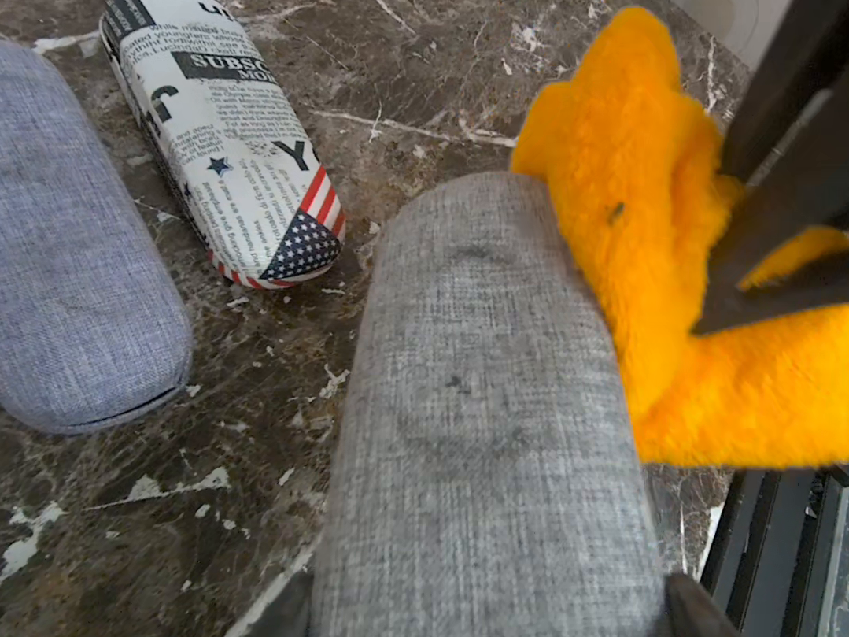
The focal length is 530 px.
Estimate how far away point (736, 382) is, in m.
0.15
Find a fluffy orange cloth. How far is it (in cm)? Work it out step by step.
Location: (769, 392)
Opposite edges: (537, 99), (832, 463)
Size in pixels = √((832 - 537)² + (463 - 99)²) = 469 px
Real size ≈ 13.3 cm
Depth = focal length × real size / size in pixels = 530 × 13.3 / 469 = 15.0 cm
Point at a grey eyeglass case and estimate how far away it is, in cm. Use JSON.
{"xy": [56, 280], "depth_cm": 17.4}
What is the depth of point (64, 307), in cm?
17.1
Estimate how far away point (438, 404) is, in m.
0.10
